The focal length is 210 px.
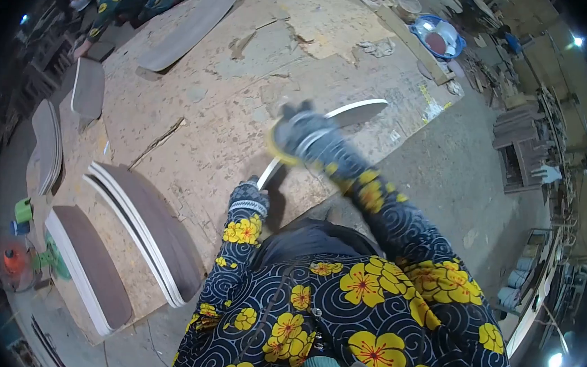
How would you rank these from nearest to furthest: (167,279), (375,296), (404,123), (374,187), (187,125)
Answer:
(375,296), (374,187), (167,279), (187,125), (404,123)

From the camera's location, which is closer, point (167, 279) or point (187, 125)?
point (167, 279)

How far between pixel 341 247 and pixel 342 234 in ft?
0.21

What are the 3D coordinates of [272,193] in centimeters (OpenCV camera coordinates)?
(-6.1, 2.9, 63.7)

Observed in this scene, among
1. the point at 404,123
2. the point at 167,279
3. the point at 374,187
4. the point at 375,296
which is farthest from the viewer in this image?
the point at 404,123

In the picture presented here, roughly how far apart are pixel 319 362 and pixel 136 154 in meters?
0.77

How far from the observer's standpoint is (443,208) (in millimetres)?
1532

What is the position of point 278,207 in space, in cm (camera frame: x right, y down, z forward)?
(-4.5, 7.2, 63.9)

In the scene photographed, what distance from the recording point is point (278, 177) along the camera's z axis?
2.094ft

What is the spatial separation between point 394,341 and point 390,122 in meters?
0.71

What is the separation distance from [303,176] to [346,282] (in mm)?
428

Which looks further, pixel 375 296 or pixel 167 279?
pixel 167 279

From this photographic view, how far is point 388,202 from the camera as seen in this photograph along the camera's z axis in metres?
0.31

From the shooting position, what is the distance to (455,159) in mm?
1623

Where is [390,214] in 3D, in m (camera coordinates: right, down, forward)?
(0.150, 0.047, 0.304)

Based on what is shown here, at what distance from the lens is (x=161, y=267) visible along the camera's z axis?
0.41 m

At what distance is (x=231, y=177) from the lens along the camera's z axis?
624 mm

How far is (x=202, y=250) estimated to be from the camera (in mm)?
591

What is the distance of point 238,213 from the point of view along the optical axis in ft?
1.33

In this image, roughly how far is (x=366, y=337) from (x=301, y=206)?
48.8 centimetres

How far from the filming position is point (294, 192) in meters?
0.64

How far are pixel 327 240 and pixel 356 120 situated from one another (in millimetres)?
447

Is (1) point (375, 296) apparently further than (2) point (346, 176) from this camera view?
No
